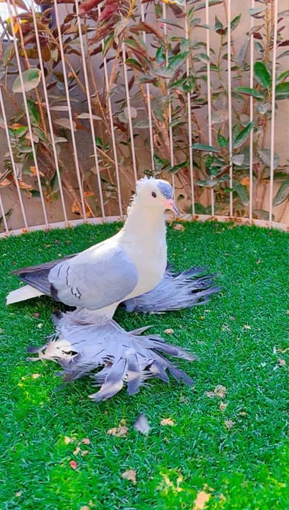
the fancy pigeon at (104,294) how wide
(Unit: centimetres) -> about 26.5cm
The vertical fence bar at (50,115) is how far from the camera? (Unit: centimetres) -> about 121.9cm
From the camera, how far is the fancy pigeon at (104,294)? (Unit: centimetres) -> about 81.0cm
